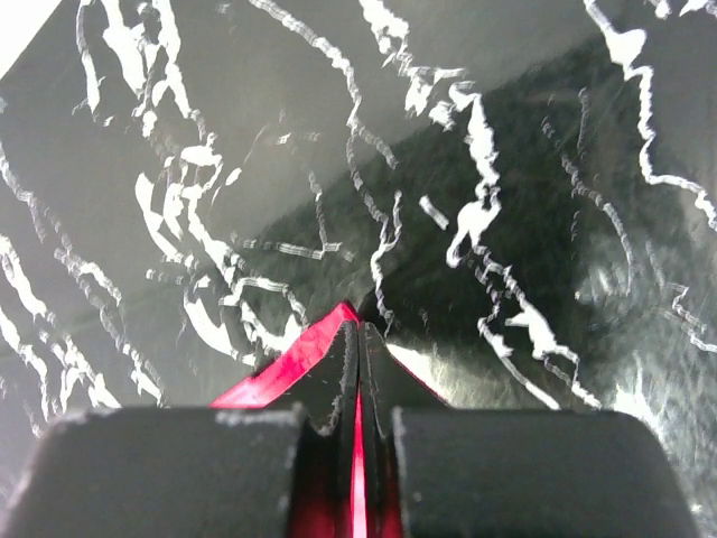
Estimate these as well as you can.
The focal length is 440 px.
(1) Let me know the depth of pixel (x=512, y=167).
1) 2.3 inches
2) 4.9 inches
3) 10.4 inches
Solution: 2
(2) Looking at this photo, would you say pixel (x=39, y=410) is nearer to the camera than pixel (x=617, y=362)?
1) Yes
2) No
Solution: 2
(3) which one closer to camera, pixel (x=694, y=271) or pixel (x=71, y=318)?
1) pixel (x=71, y=318)
2) pixel (x=694, y=271)
Solution: 2
(4) depth of pixel (x=649, y=230)
1) 14.4 inches
2) 2.6 inches
3) 4.6 inches
4) 8.1 inches
Solution: 3
(5) Estimate how far from the lens pixel (x=95, y=202) is.
1) 16.9 inches
2) 7.4 inches
3) 11.1 inches
Solution: 2
(6) Please give distance of pixel (x=39, y=410) from pixel (x=694, y=271).
1) 12.4 inches
2) 6.3 inches
Solution: 1
